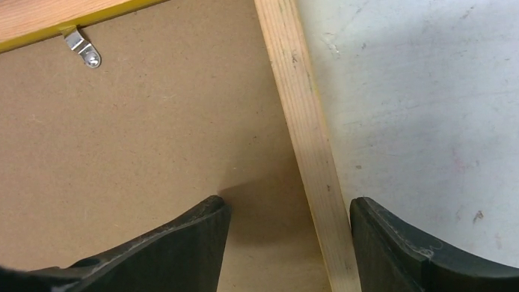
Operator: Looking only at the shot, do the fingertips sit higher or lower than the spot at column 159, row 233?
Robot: higher
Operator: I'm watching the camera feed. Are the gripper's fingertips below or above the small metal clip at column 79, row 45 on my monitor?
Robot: below
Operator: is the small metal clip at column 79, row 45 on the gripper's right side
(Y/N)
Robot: N
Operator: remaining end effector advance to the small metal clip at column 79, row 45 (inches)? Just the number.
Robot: 1.9
